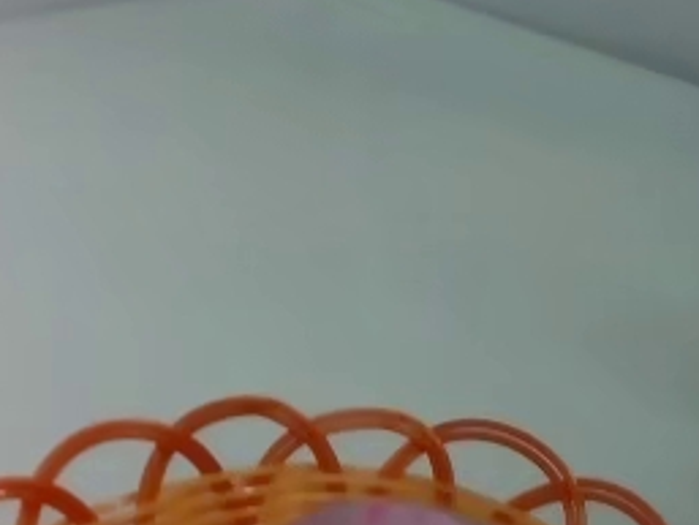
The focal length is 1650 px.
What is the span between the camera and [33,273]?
0.447 meters

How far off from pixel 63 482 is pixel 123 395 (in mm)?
43

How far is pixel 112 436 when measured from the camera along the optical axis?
298 millimetres

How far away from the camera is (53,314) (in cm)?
42.8

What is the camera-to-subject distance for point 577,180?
0.629m

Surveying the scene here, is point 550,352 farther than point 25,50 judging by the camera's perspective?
No

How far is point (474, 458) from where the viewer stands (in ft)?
1.325

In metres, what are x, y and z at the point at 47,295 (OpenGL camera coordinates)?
(-0.080, -0.009, -0.438)

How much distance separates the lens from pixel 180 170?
546 millimetres

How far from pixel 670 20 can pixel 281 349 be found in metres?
0.435

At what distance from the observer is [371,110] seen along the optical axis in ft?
2.144

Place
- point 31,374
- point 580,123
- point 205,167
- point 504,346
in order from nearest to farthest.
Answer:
point 31,374 < point 504,346 < point 205,167 < point 580,123

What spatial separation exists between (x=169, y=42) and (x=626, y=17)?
0.841ft

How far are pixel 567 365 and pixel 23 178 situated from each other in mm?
175

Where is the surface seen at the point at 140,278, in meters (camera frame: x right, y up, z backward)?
(-0.058, -0.005, -0.461)

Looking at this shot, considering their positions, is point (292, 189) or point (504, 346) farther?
point (292, 189)

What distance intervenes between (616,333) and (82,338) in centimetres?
16.8

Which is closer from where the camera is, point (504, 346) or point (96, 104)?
point (504, 346)

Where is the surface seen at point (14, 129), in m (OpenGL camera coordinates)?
(-0.109, 0.043, -0.543)

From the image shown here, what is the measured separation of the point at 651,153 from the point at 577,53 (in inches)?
5.66

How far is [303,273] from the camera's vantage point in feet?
1.608

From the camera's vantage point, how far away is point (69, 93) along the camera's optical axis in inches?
23.20

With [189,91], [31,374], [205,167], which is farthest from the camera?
[189,91]
